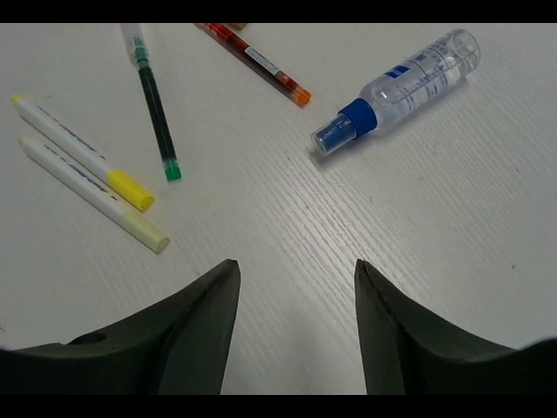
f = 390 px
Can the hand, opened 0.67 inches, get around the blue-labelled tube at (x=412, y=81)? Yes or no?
No

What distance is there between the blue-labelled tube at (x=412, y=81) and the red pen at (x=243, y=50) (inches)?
5 inches

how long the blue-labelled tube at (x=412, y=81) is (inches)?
5 inches

